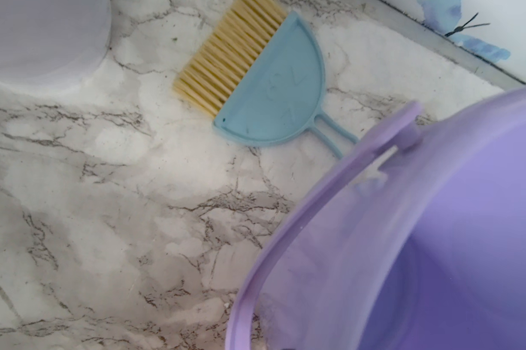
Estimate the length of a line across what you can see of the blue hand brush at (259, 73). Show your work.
True span ≈ 13.9 cm
Endpoints: (209, 36), (347, 139)
Span in the image = sqrt((347 - 209)^2 + (139 - 36)^2) = 172 px
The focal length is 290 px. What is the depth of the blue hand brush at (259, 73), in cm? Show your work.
Distance from the camera = focal length * true span / span in the image = 290 * 13.9 / 172 = 23.4 cm
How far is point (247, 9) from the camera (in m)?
0.239
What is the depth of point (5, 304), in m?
0.192
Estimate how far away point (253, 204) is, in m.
0.242
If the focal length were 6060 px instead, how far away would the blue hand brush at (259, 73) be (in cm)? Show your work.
Distance from the camera = focal length * true span / span in the image = 6060 * 13.9 / 172 = 489.7 cm
